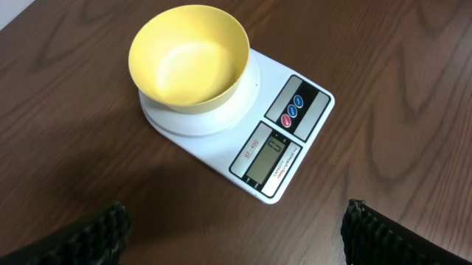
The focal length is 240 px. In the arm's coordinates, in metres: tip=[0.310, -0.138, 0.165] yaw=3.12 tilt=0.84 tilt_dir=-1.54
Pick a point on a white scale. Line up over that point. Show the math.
White scale: at (249, 138)
Going straight down, the gripper lands at: (246, 225)
Gap right in the image ≈ 0.004 m
Gap up in the image ≈ 0.089 m
Image right, in the arm's axes = (cos(yaw), sin(yaw)) = (cos(3.12), sin(3.12)) = (-1.000, 0.022)
Image up, in the arm's axes = (-sin(yaw), cos(yaw)) = (-0.022, -1.000)
Move = gap right * image right + gap up * image up = 0.004 * (-1.000, 0.022) + 0.089 * (-0.022, -1.000) = (-0.006, -0.089) m
New position = tip + move = (0.310, -0.138) + (-0.006, -0.089) = (0.304, -0.227) m
Length of the move = sqrt((-0.006)^2 + (-0.089)^2) = 0.089 m
Lined up to begin with (within 0.02 m)? 0.089 >= 0.02, so no
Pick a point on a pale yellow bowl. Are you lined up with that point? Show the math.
Pale yellow bowl: at (189, 51)
Going straight down, the gripper lands at: (246, 225)
Gap right in the image ≈ -0.064 m
Gap up in the image ≈ 0.188 m
Image right, in the arm's axes = (cos(yaw), sin(yaw)) = (cos(3.12), sin(3.12)) = (-1.000, 0.022)
Image up, in the arm's axes = (-sin(yaw), cos(yaw)) = (-0.022, -1.000)
Move = gap right * image right + gap up * image up = -0.064 * (-1.000, 0.022) + 0.188 * (-0.022, -1.000) = (0.060, -0.189) m
New position = tip + move = (0.310, -0.138) + (0.060, -0.189) = (0.370, -0.327) m
Length of the move = sqrt(0.060^2 + (-0.189)^2) = 0.198 m
Lined up (within 0.02 m)? 0.198 >= 0.02, so no
